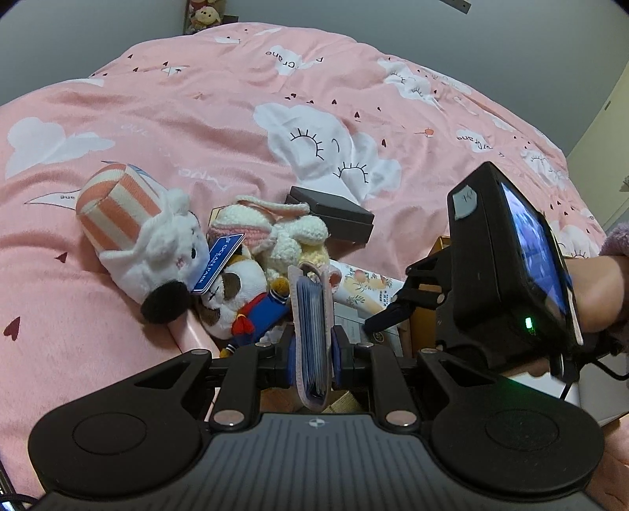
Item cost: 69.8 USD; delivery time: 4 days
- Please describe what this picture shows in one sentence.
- A black robotic gripper holds a small wallet-like item upright over a pink patterned bed on which plush toys, boxes and other small items are gathered, while a hand-held device with a lit screen is visible on the right.
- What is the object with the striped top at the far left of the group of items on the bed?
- A white plush toy
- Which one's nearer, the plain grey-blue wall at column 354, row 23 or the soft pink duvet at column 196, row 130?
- In this photo, of the plain grey-blue wall at column 354, row 23 and the soft pink duvet at column 196, row 130, the one closer to the camera is the soft pink duvet.
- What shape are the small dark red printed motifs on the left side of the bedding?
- They are heart-shaped.
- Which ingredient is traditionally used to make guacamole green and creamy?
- Avocado
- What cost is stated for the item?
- The stated cost of the item is 69.8 USD.
